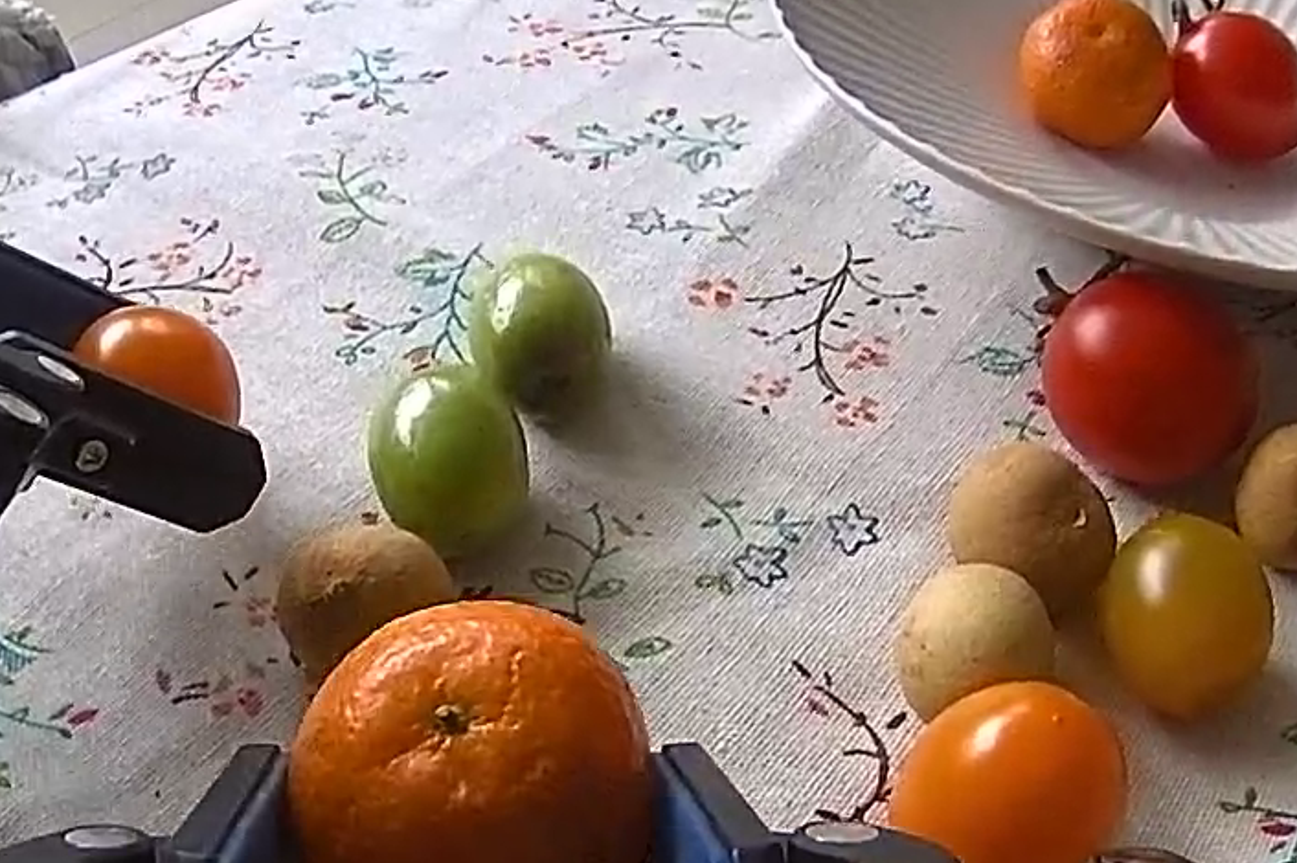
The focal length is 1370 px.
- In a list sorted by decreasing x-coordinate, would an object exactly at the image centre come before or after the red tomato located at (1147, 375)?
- After
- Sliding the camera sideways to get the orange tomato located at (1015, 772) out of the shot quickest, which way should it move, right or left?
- Left
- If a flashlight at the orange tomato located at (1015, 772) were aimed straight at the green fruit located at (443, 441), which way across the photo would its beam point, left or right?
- Left
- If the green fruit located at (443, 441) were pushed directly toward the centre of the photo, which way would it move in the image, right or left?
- Right
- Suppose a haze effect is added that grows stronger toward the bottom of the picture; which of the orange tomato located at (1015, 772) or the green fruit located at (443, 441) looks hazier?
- The orange tomato
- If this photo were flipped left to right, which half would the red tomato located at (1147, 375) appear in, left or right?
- Left
